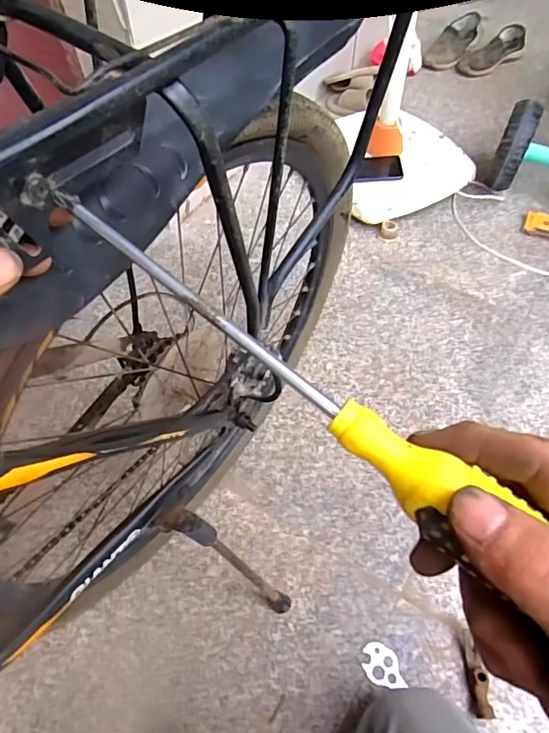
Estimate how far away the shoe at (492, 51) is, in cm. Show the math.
Opposite edges: (458, 73), (524, 27)
Actual size across the view ≈ 24.1 cm
Size in the image = sqrt((524 - 458)^2 + (73 - 27)^2) = 80 px
Focal length ≈ 510 px
Distance from the camera = focal length * actual size / size in the image = 510 * 24.1 / 80 = 153.6 cm
